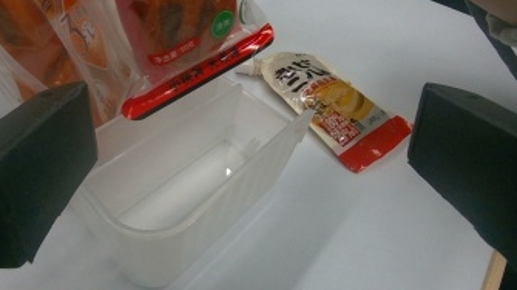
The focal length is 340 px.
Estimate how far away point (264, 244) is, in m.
0.222
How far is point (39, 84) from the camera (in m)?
0.180
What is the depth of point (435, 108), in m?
0.085
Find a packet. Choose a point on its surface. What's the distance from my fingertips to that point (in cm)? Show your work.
Where the fingertips would meet: at (260, 124), depth: about 11.2 cm
Packet: at (363, 131), depth: about 29.7 cm
Ahead = object depth - fingertip depth = 29.7 - 11.2 = 18.5 cm
Right of the fingertips: about 11.0 cm
Down from the fingertips: about 1.8 cm
Distance = sqrt(ahead^2 + right^2 + down^2) = sqrt(18.5^2 + 11.0^2 + 1.8^2) = 21.6 cm
